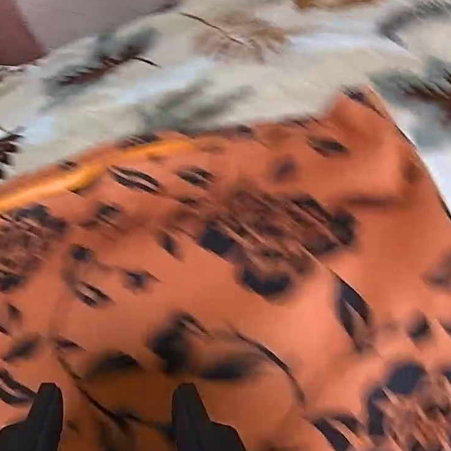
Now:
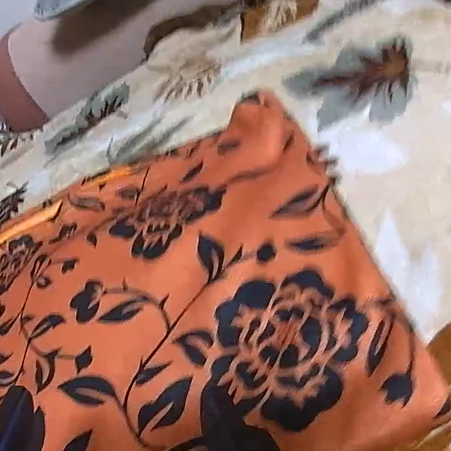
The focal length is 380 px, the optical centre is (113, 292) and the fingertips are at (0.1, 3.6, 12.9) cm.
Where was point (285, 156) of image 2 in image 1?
[415, 192]
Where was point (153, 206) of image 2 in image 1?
[249, 212]
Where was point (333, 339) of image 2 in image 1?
out of view
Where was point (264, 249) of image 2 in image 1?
[416, 323]
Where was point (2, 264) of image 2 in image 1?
[2, 239]
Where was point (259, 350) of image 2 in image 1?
[407, 447]
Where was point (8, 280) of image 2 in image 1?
[18, 270]
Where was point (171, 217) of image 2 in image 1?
[285, 240]
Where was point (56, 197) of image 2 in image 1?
[80, 159]
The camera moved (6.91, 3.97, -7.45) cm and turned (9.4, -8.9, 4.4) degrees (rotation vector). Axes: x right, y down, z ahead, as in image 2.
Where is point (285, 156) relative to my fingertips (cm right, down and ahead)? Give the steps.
Same point in image 1: (415, 192)
Lens distortion: too large to triangulate
Estimated depth ≈ 20.3 cm
Right of the camera ≈ 10.4 cm
Down from the camera ≈ -8.2 cm
From the fingertips = (right, down, depth) - fingertips = (10.4, -8.2, 20.3) - (0.1, 3.6, 12.9) = (10.3, -11.8, 7.4) cm
Between the fingers? no
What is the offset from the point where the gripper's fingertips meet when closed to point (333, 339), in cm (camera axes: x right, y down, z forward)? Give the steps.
Same point in image 1: out of view, so can't triangulate
Estimated depth ≈ 12.8 cm
Right of the camera ≈ 8.4 cm
Down from the camera ≈ 1.8 cm
From the fingertips = (right, down, depth) - fingertips = (8.4, 1.8, 12.8) - (0.1, 3.6, 12.9) = (8.3, -1.8, -0.1) cm
Between the fingers? no
